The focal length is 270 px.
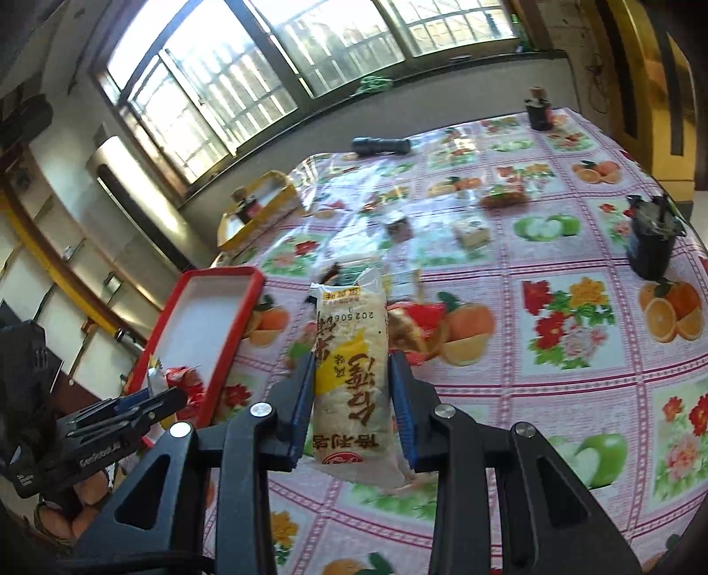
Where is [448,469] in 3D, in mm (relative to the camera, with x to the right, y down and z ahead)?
(23, 43, 52)

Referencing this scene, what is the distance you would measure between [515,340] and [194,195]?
2.17 meters

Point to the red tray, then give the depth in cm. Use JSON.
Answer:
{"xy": [208, 327], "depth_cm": 37.0}

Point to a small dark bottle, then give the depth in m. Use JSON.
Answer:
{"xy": [537, 111], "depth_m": 0.348}

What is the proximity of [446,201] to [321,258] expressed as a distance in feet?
0.66

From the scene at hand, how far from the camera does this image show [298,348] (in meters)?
0.30

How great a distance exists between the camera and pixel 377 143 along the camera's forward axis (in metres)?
0.57

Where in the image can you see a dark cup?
(650, 243)

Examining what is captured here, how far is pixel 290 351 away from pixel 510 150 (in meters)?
0.48

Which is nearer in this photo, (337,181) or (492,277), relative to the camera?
(492,277)

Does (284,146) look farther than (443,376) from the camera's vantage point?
Yes

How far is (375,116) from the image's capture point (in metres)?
1.10

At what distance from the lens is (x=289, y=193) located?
47.0 centimetres

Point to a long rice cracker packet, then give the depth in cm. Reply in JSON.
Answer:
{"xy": [352, 366], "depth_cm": 10.8}

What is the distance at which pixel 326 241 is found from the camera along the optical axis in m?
0.42

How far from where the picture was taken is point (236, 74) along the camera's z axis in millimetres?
1197

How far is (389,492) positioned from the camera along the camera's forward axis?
6.35 inches

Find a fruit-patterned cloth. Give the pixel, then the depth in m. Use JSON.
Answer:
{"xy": [553, 398], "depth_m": 0.148}

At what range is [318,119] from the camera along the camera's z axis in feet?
3.85

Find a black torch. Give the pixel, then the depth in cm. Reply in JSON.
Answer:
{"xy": [380, 146], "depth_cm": 57.0}

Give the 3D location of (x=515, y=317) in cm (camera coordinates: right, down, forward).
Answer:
(14.4, 2.3, 20.7)

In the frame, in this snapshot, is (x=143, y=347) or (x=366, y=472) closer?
(x=366, y=472)

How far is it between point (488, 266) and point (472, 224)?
5.6 cm
